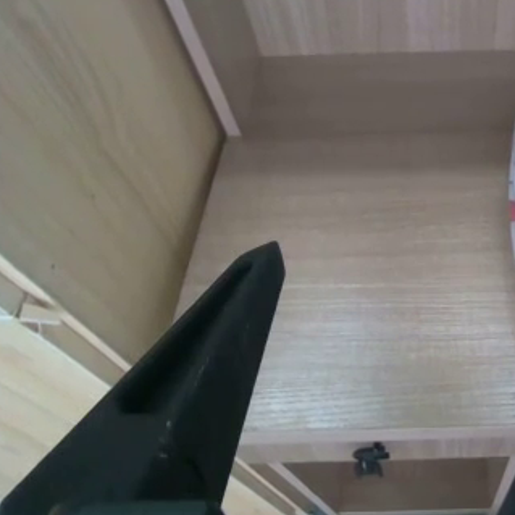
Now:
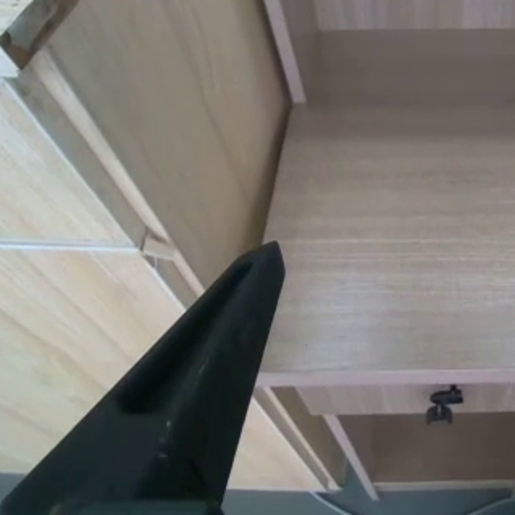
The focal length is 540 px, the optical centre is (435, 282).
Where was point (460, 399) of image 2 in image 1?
[387, 455]
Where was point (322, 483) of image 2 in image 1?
[286, 514]
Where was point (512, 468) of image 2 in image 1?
[481, 498]
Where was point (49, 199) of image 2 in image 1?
out of view
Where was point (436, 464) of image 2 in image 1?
[405, 492]
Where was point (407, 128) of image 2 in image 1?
[343, 161]
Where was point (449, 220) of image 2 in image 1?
[379, 262]
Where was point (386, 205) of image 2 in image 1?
[314, 247]
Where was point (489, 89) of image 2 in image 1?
[433, 117]
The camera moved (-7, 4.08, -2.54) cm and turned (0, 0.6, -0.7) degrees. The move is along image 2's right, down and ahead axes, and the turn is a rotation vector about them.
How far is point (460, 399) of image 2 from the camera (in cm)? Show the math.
Same point in image 1: (387, 455)
Lens distortion: small
With the camera's turn undone = (387, 455) rotated by (0, -0.6, 0.7) degrees = (379, 455)
Disparity in x = 379 − 460 = -81 px
Pixels from centre = 379 − 435 = -56 px
Depth = (focal length × move right − pixels from centre × move ahead) ÷ disparity = (540 × (-7) − (-56) × (-2.54)) ÷ (-81) = (-3780 − 142.24) ÷ (-81) = -3922.24 ÷ (-81) = 48.4 cm
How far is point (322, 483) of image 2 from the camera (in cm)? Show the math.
Same point in image 1: (286, 514)
Lens distortion: small
With the camera's turn undone = (286, 514) rotated by (0, -0.6, 0.7) degrees = (277, 513)
Disparity in x = 277 − 322 = -45 px
Pixels from centre = 277 − 435 = -158 px
Depth = (focal length × move right − pixels from centre × move ahead) ÷ disparity = (540 × (-7) − (-158) × (-2.54)) ÷ (-45) = (-3780 − 401.32) ÷ (-45) = -4181.32 ÷ (-45) = 92.9 cm
